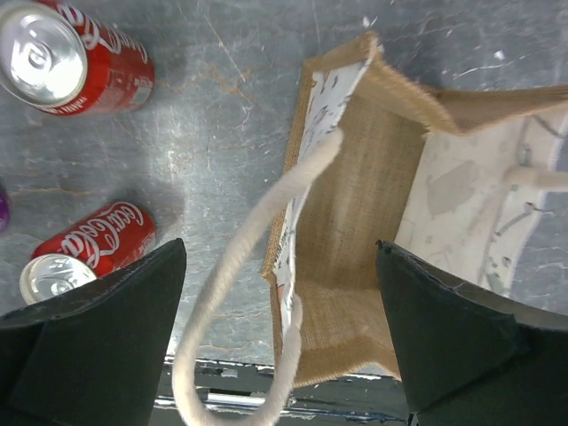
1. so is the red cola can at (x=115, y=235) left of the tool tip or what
Yes
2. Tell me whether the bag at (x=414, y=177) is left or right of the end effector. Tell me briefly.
Looks like right.
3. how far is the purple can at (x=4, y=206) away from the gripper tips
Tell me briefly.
31.4 centimeters, roughly.
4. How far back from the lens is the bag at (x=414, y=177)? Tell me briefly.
About 34.2 centimeters from the camera.
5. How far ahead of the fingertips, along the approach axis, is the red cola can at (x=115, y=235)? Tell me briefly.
Approximately 7.7 centimeters.
